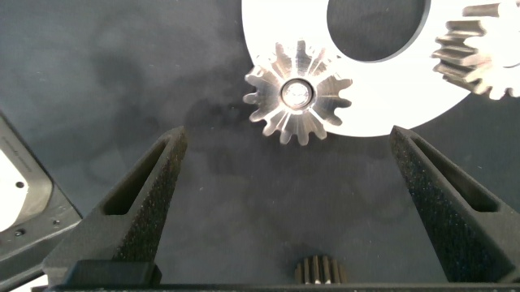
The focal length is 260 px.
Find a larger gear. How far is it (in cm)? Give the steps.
Pixel: (298, 84)
Edge pixels: (264, 61), (328, 123)
Apparent size = √((328 - 264)² + (123 - 61)²) = 89 px
Actual size ≈ 3.9 cm
Distance = focal length · actual size / apparent size = 260 · 3.9 / 89 = 11.4 cm
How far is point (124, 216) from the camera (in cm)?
7.6
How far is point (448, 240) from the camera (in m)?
0.083
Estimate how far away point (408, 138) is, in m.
0.111
